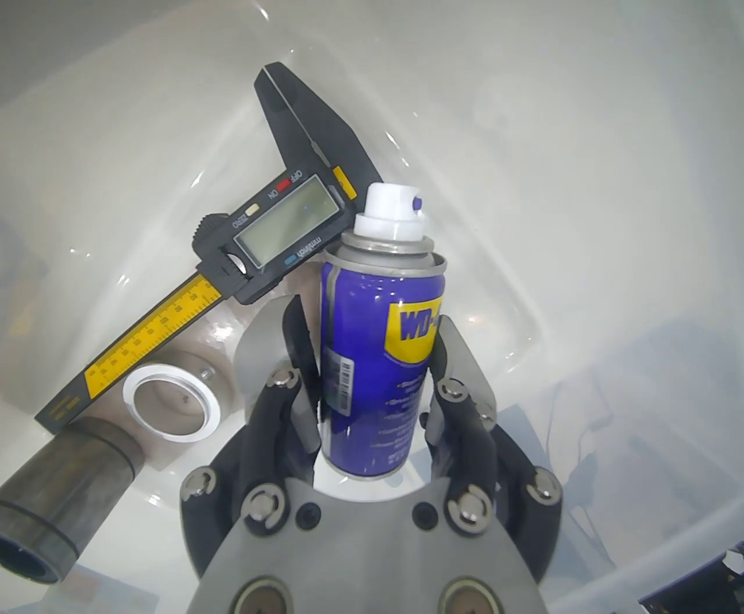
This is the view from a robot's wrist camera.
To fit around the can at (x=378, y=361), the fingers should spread four centimetres.
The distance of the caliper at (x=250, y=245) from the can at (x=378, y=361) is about seven centimetres.
